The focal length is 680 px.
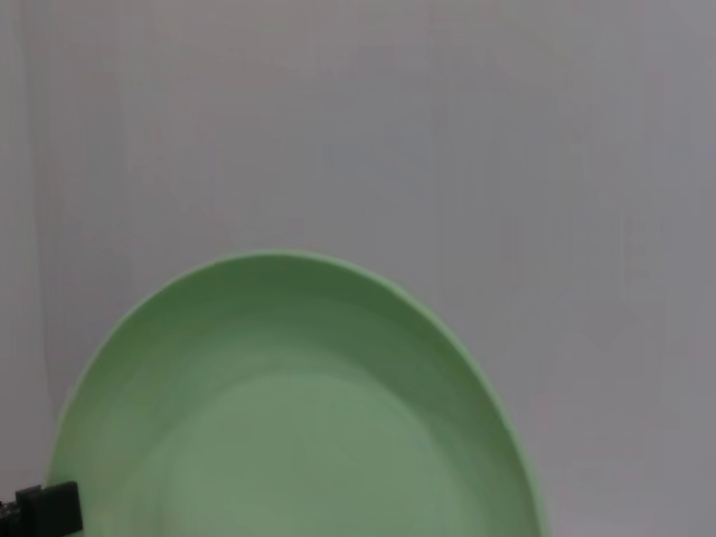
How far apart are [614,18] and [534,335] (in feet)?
0.56

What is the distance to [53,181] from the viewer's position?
46.6 cm

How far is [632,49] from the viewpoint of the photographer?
0.34m

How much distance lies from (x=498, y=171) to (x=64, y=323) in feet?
1.05

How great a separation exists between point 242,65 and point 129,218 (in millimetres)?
127

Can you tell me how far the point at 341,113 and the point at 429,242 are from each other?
93mm

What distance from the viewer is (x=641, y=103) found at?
0.36 meters

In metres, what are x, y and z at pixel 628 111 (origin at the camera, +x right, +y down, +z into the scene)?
(0.138, -0.083, 0.358)

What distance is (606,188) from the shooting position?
0.36m

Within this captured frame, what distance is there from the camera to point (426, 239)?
1.301 feet

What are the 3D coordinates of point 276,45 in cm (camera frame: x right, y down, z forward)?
(-5.3, -13.4, 40.7)

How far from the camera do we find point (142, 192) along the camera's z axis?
1.461 ft

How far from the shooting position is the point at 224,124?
42.2 centimetres

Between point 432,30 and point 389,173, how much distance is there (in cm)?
8.3

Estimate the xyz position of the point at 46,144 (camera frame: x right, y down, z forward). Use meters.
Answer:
(-0.218, -0.086, 0.467)

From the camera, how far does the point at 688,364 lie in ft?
1.19

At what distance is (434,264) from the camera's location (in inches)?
15.62

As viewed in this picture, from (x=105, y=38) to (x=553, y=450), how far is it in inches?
14.64
